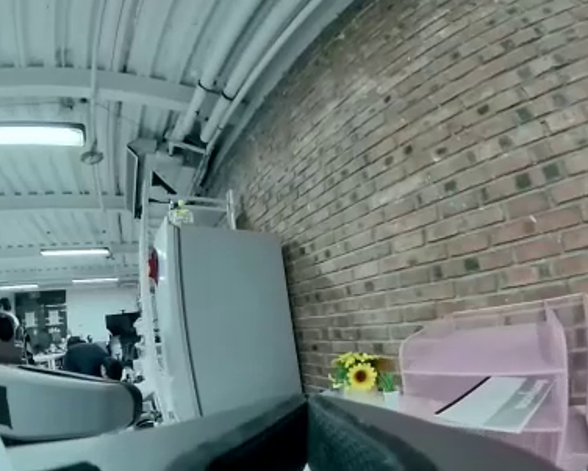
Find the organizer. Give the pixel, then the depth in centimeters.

(521, 349), 24 cm

